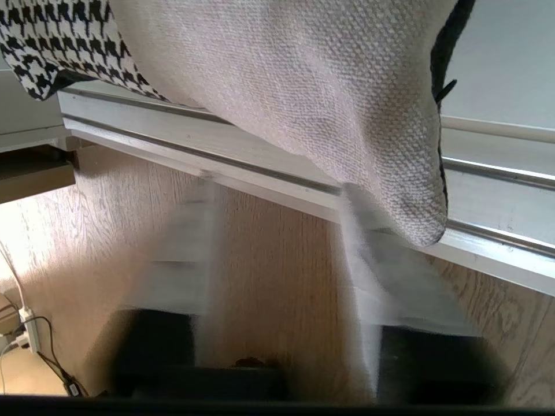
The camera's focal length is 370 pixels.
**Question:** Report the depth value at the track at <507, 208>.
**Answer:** 24.6 centimetres

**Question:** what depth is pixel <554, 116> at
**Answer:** 21.6 centimetres

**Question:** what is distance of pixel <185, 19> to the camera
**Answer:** 16.2 centimetres

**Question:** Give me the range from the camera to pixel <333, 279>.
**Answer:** 43.3 centimetres

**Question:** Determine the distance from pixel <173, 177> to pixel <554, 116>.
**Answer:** 45.0 centimetres

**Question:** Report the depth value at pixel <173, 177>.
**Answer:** 54.6 centimetres

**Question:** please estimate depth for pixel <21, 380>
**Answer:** 132.4 centimetres

